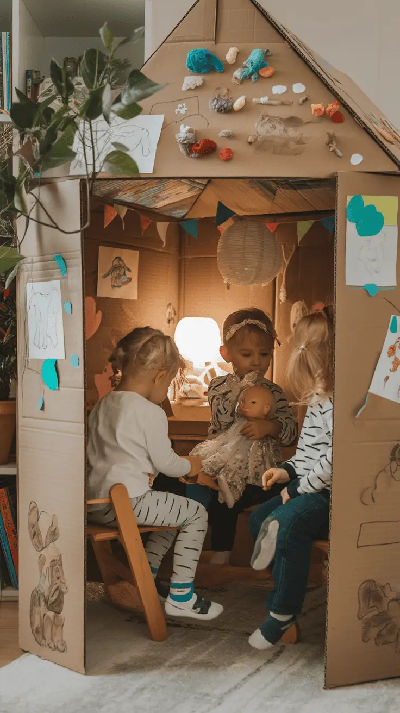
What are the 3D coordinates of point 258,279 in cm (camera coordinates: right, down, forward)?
(25, -33, 281)

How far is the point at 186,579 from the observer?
2.23 m

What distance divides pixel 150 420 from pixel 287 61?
1.19 metres

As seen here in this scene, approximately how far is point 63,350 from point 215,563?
1.19 metres

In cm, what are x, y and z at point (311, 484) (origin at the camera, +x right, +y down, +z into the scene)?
(35, 40, 208)

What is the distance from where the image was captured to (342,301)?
184 cm

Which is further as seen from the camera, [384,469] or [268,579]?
[268,579]

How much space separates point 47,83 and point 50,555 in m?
1.63

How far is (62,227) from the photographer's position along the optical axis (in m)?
1.96

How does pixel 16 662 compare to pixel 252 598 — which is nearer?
pixel 16 662

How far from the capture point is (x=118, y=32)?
2.68 metres

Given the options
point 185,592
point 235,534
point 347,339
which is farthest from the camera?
point 235,534

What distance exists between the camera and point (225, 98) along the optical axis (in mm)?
1897

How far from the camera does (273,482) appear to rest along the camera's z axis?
230 cm

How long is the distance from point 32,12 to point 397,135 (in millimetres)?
1432

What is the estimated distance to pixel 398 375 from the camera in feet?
6.15

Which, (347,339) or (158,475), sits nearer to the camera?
(347,339)

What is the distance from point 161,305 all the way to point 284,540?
135 cm

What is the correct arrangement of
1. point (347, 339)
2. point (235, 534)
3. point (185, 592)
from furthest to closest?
point (235, 534) > point (185, 592) > point (347, 339)

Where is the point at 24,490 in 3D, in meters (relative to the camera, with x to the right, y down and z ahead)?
(-0.56, 0.43, 2.12)

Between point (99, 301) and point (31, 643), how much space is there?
1.33m

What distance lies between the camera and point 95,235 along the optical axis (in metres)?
2.72

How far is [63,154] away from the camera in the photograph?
5.86 ft
